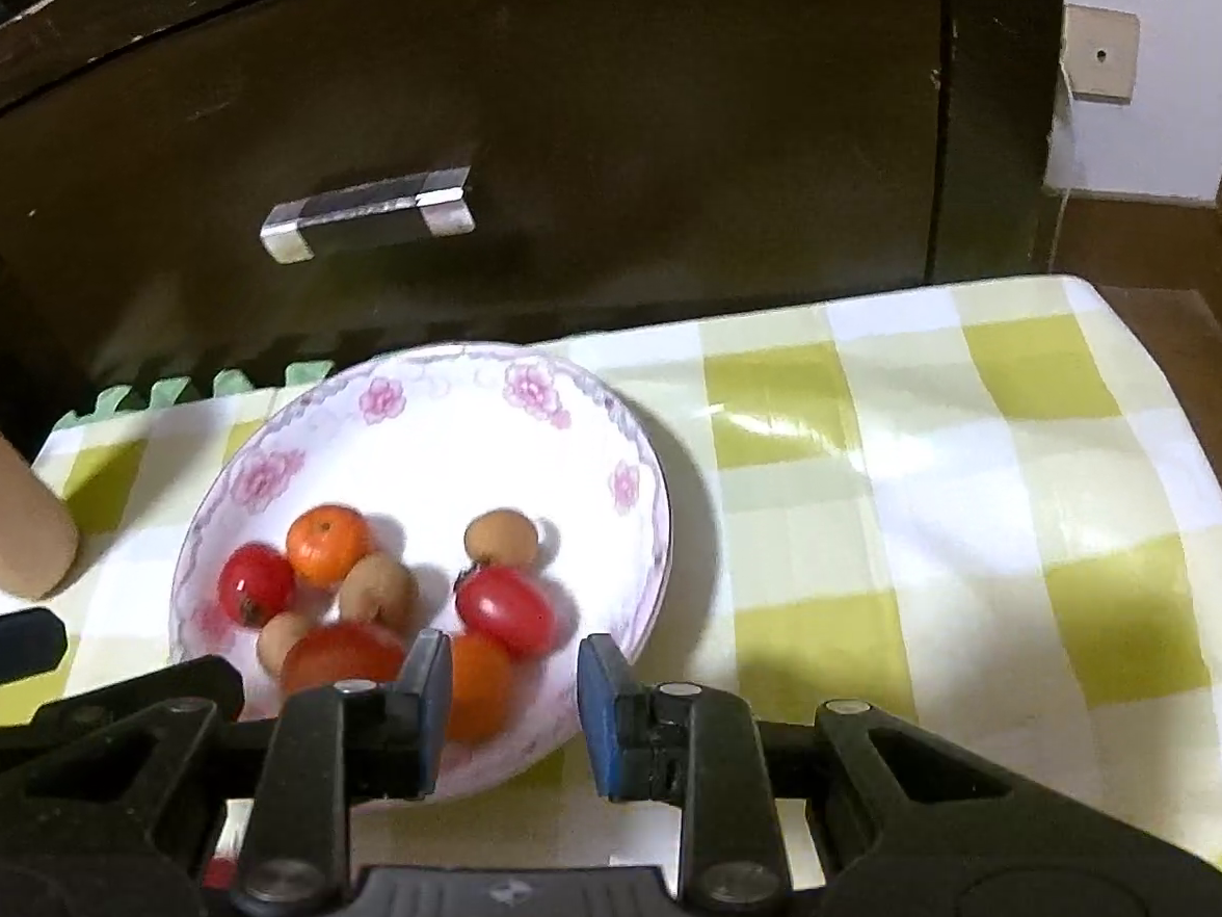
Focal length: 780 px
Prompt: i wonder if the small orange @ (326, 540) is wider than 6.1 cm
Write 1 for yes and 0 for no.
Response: 0

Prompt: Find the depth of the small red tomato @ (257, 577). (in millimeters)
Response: 265 mm

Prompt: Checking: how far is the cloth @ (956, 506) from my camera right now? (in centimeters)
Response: 23.9 cm

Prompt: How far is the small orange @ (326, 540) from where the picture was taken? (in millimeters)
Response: 272 mm

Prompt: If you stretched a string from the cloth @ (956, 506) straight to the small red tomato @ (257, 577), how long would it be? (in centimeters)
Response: 24.9 cm

